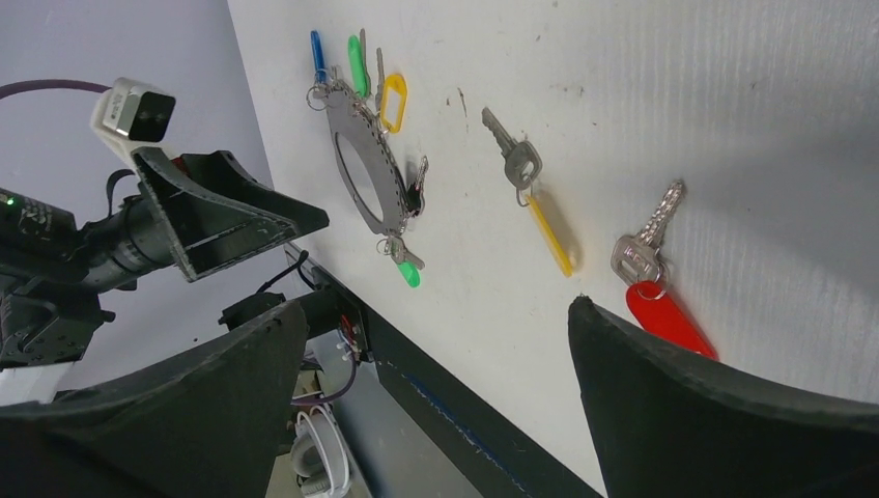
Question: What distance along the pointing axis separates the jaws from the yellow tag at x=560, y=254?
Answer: About 6.8 cm.

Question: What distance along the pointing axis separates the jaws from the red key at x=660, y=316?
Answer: About 2.2 cm.

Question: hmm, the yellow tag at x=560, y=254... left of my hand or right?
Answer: That's right.

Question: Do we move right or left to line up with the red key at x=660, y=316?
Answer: My answer: right.

